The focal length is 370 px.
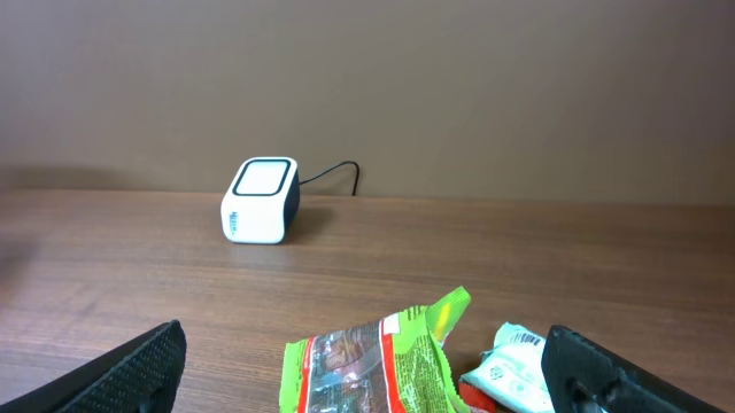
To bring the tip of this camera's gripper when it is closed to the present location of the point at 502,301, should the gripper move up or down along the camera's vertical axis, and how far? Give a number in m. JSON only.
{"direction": "down", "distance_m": 0.064}

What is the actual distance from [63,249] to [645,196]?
866 millimetres

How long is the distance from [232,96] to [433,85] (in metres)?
0.32

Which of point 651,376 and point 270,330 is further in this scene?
point 270,330

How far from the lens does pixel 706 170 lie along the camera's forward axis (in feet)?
1.78

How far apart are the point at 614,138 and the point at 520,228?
0.656 ft

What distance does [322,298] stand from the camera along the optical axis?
0.40 meters

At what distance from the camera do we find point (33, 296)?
42.3 centimetres

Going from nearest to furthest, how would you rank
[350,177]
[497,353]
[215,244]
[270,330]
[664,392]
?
[664,392] → [497,353] → [270,330] → [215,244] → [350,177]

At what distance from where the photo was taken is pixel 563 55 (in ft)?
1.65

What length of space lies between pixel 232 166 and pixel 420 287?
16.81 inches

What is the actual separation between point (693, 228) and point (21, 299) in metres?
0.84

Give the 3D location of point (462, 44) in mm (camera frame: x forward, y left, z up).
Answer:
(516, -137, 225)

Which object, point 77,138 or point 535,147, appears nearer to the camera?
point 535,147

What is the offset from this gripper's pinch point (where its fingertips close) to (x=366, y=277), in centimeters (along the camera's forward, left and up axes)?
(33.8, -0.4, -4.8)

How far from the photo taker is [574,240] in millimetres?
484

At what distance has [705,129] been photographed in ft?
1.69

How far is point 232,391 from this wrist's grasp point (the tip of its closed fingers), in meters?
0.26

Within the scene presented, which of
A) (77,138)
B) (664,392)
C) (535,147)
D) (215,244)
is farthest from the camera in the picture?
(77,138)

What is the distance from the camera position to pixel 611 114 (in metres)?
0.53

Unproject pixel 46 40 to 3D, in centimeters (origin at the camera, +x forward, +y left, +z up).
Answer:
(61.7, 53.1, 27.6)

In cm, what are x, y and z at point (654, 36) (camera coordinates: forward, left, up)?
(47.5, -37.4, 21.9)

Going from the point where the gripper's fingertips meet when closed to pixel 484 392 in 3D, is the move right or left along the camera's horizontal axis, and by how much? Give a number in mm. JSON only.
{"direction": "right", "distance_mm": 90}

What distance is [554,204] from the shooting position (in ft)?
1.91

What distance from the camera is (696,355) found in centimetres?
31.3

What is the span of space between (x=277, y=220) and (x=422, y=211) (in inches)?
8.76
